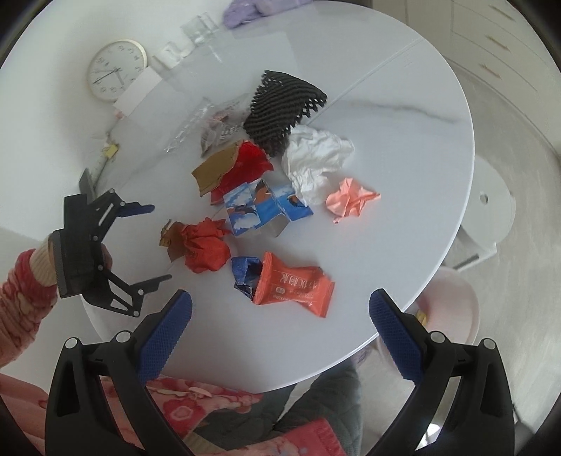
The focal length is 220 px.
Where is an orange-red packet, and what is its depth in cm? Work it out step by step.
Location: (308, 287)
Edge pixels: (260, 277), (331, 295)
Size in pixels = sqrt((331 - 260)^2 + (295 - 277)^2) = 73 px
Real size ≈ 7.4 cm
Distance from the camera = focal length * real size / size in pixels = 220 * 7.4 / 73 = 22.3 cm
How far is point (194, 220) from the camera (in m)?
0.303
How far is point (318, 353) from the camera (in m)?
0.202
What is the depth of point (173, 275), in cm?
29.4
